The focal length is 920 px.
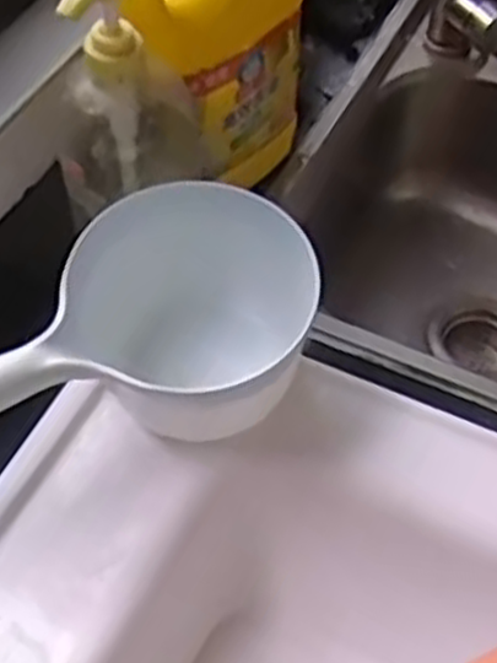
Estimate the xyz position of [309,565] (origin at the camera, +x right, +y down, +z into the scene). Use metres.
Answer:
(0.041, 0.157, 0.604)

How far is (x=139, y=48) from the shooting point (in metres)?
0.558

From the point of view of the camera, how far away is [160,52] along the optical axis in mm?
607

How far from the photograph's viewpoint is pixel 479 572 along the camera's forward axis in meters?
0.563

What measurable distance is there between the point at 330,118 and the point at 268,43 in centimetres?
17.3

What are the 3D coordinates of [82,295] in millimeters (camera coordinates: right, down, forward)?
(-103, -22, 588)

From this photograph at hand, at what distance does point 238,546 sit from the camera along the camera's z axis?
606mm

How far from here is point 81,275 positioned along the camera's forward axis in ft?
1.913

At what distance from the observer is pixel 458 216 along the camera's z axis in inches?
39.33

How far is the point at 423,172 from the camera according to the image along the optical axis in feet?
3.203

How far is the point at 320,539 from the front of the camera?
597 mm

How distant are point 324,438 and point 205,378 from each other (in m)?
0.093

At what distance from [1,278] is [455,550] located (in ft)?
1.249

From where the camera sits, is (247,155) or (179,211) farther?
(247,155)

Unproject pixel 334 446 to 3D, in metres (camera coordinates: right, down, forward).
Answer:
(0.058, 0.077, 0.605)

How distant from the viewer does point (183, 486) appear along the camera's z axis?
0.597 metres

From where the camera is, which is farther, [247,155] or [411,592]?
[247,155]

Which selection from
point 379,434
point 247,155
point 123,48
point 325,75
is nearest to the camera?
point 123,48

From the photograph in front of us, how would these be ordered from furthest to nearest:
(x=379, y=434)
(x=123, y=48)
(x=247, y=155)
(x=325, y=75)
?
(x=325, y=75) > (x=247, y=155) > (x=379, y=434) > (x=123, y=48)

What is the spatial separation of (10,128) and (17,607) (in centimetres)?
29.8

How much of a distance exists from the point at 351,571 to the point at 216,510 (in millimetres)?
98

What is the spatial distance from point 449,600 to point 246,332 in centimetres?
22.5
